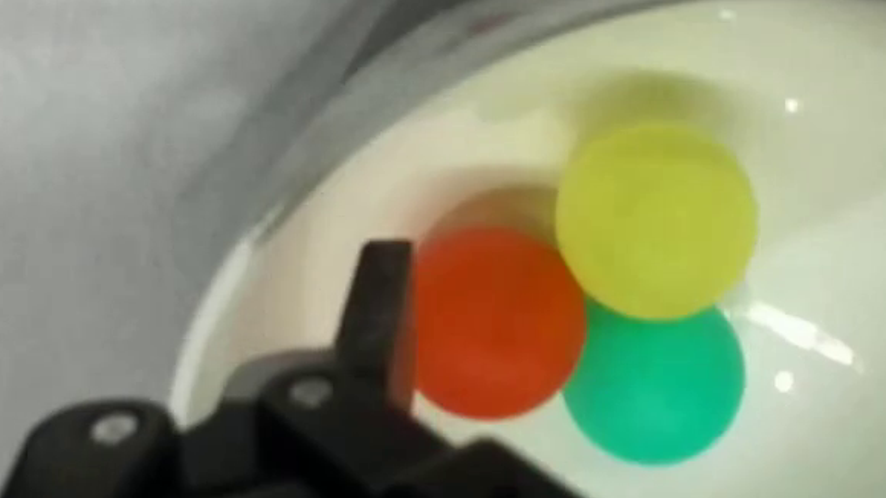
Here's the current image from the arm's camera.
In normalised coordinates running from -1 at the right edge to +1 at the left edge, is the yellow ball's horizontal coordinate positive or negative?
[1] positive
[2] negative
2
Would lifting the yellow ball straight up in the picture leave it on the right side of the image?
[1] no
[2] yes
2
